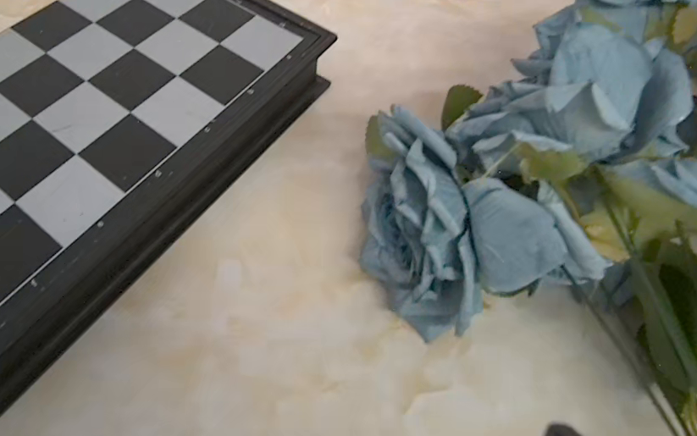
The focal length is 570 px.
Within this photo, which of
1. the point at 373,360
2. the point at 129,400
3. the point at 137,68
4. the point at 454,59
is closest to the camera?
the point at 129,400

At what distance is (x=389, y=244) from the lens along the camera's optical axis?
0.891 feet

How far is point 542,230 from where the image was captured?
0.23m

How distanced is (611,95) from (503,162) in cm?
4.5

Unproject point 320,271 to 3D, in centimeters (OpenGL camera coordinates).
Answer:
(-1.6, -2.3, -29.0)

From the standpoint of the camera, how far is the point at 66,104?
0.28 metres

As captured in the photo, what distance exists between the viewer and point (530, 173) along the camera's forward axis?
9.57 inches

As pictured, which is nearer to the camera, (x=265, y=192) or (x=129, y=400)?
(x=129, y=400)

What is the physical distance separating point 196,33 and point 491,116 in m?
0.18

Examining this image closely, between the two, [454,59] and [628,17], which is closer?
[628,17]

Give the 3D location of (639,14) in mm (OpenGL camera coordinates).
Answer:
(131, 89, -277)

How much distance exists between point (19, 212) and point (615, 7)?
0.945 ft

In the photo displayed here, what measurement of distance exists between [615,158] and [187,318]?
7.53 inches

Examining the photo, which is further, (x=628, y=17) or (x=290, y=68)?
(x=290, y=68)

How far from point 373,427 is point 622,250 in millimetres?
120

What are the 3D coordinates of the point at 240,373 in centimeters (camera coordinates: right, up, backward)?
(-4.9, -6.3, -25.6)

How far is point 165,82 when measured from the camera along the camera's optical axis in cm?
29.5

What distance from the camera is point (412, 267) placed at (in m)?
0.26

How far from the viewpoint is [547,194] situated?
0.24 metres

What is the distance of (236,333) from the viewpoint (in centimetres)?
26.6

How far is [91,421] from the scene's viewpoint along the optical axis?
9.23 inches

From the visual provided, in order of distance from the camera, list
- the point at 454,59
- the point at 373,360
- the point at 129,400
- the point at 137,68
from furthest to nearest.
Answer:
the point at 454,59 > the point at 137,68 > the point at 373,360 > the point at 129,400

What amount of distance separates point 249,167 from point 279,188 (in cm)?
2.2
